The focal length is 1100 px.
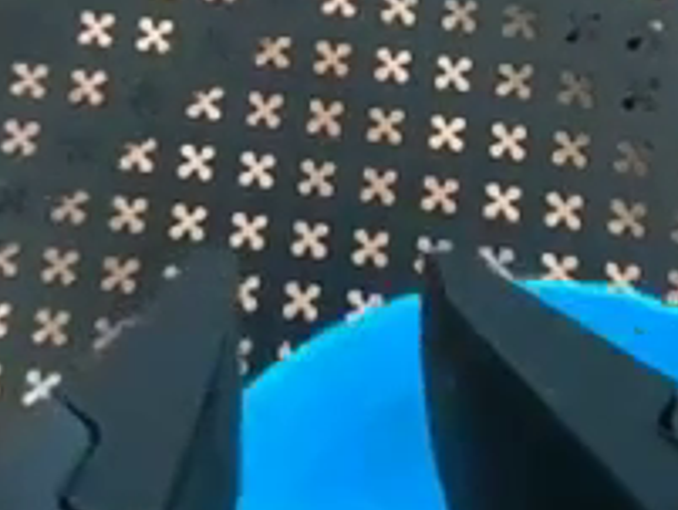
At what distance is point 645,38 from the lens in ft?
0.67

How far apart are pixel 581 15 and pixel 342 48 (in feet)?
0.15

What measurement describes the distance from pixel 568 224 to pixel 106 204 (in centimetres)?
8.4

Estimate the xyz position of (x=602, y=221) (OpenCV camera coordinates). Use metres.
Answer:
(0.047, -0.007, 0.202)

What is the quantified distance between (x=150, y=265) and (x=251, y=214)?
2.1cm

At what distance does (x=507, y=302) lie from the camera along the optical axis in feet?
0.31

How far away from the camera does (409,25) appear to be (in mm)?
203

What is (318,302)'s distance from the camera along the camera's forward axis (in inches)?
7.94

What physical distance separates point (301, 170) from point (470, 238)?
3.3 centimetres

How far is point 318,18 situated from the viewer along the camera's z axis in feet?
0.67

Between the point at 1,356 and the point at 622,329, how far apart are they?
11.1 cm

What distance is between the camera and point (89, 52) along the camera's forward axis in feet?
0.66

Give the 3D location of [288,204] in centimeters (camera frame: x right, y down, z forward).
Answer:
(-1.0, -1.0, 20.2)

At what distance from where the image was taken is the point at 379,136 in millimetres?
203

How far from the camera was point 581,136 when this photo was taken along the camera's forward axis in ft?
0.67

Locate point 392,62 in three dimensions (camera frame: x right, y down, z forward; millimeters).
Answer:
(10, -36, 203)

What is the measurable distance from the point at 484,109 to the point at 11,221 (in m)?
0.09

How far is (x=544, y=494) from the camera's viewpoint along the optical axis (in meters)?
0.08
